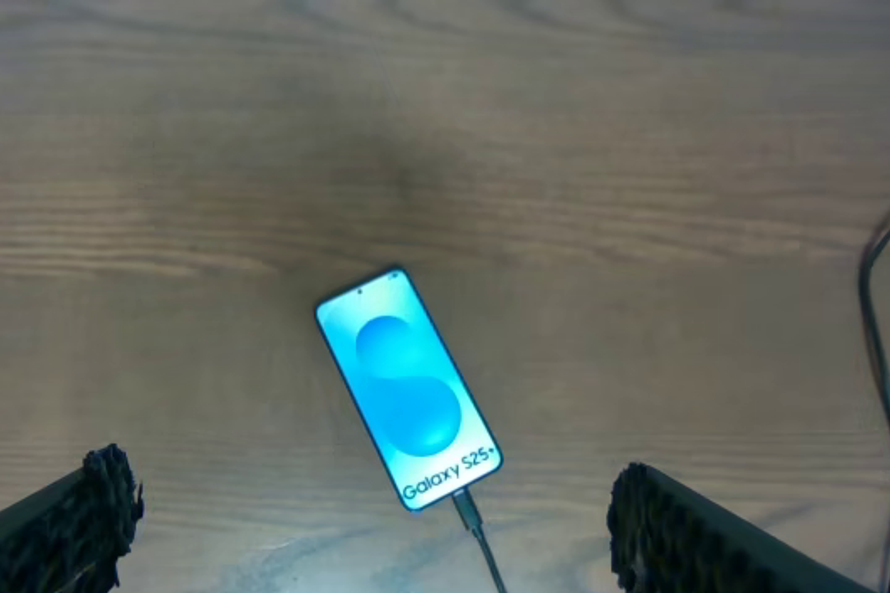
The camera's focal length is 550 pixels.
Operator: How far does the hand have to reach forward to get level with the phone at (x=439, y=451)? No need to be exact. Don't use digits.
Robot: Twenty-two centimetres.
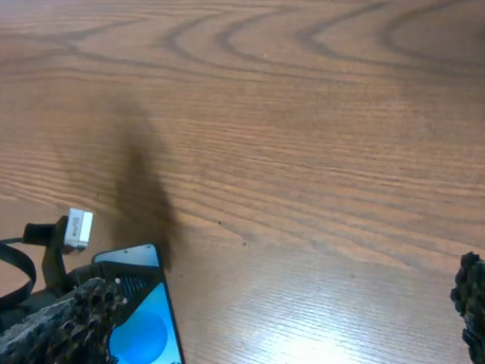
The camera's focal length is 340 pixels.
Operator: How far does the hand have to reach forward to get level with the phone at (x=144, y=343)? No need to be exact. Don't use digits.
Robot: Seventeen centimetres.
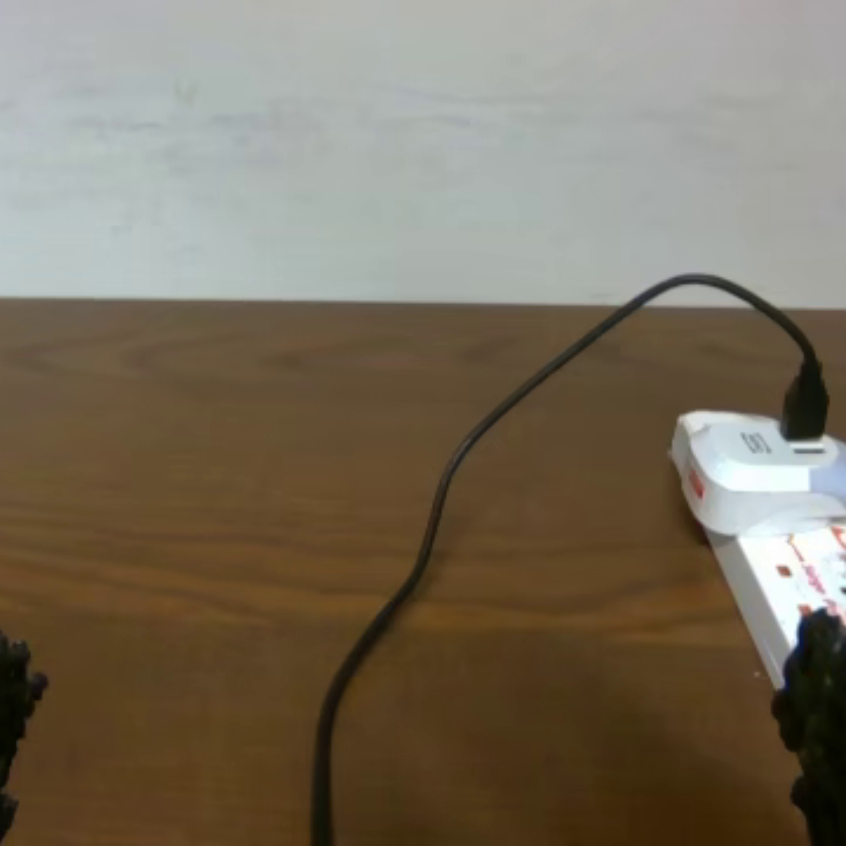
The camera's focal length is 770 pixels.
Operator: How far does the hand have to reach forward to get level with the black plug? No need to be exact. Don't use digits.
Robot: Twenty-three centimetres.
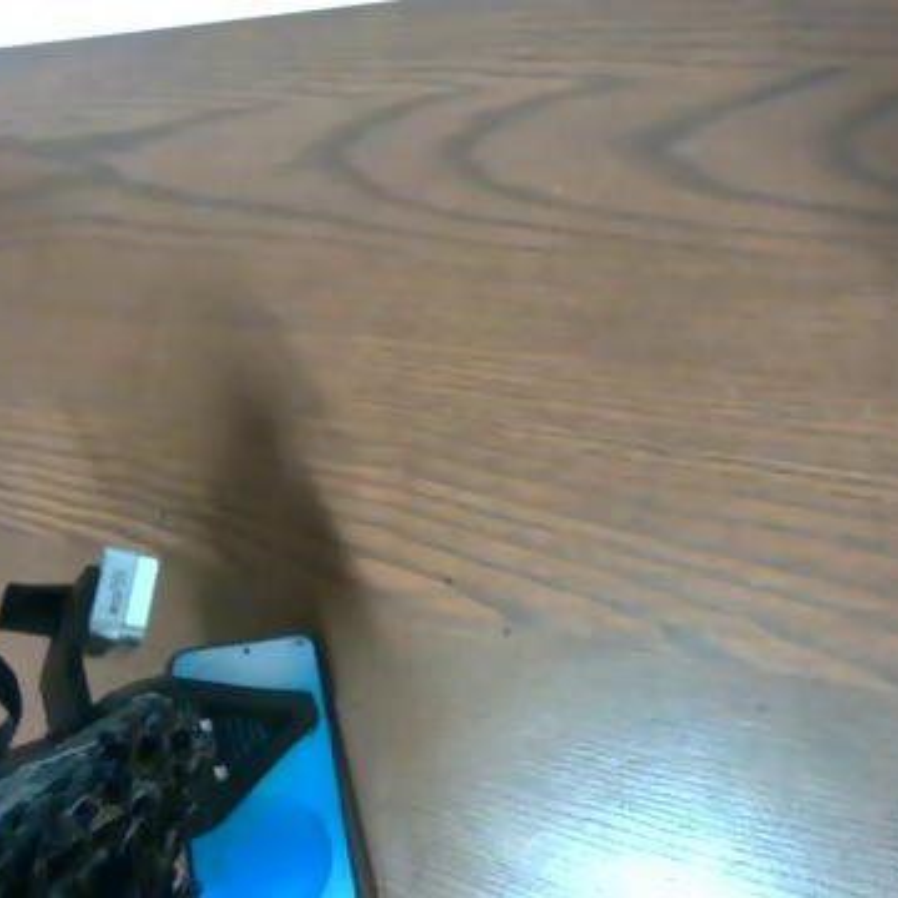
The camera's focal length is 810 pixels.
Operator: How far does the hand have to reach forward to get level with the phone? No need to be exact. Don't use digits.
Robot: Eighteen centimetres.
